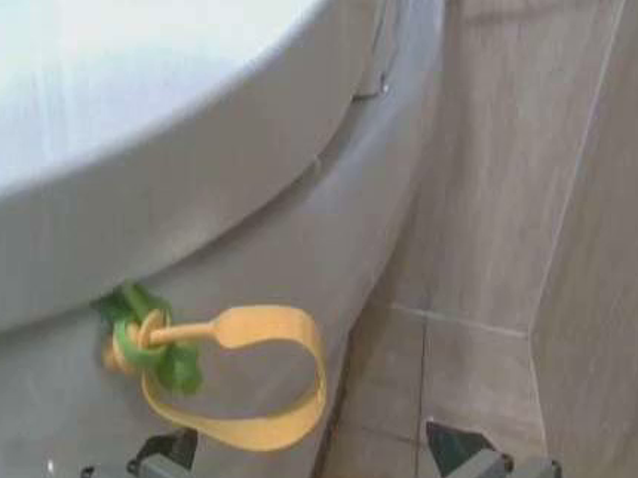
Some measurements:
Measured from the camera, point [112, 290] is 8 inches away.
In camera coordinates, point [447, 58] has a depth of 31 inches.
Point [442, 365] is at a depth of 33 inches.
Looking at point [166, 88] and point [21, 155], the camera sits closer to point [21, 155].
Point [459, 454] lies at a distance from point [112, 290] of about 6 inches.
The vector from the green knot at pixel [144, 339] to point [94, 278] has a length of 1 inch.
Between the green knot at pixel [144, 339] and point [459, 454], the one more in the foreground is point [459, 454].
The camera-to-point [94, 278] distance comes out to 8 inches.
